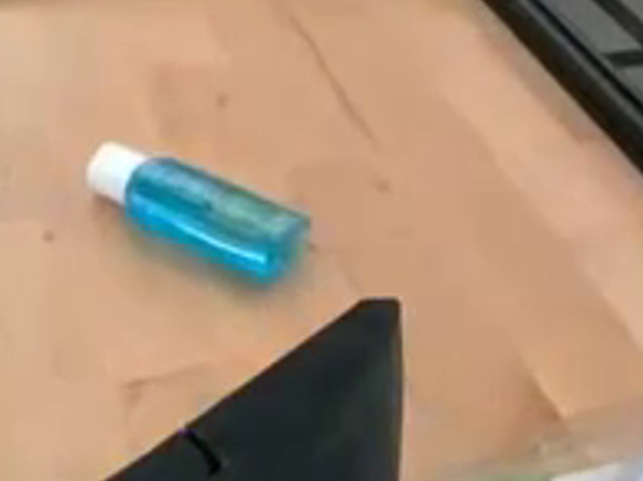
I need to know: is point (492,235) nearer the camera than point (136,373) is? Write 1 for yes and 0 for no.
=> 0
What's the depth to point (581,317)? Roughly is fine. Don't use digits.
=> four hundred seventeen millimetres
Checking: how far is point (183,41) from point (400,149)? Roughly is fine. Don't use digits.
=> one hundred thirty-seven millimetres
